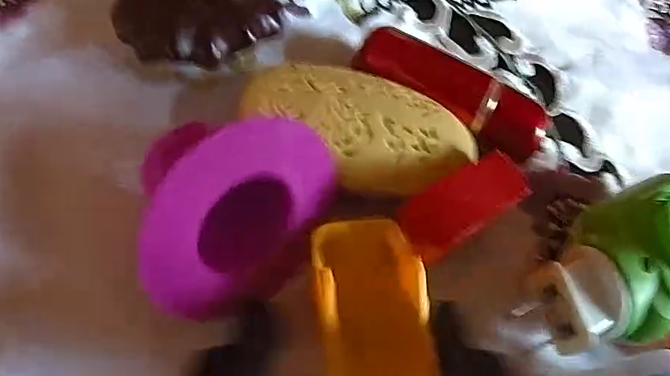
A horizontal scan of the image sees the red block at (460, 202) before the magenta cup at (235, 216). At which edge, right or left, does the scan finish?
left
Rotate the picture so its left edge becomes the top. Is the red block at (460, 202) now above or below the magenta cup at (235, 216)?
below
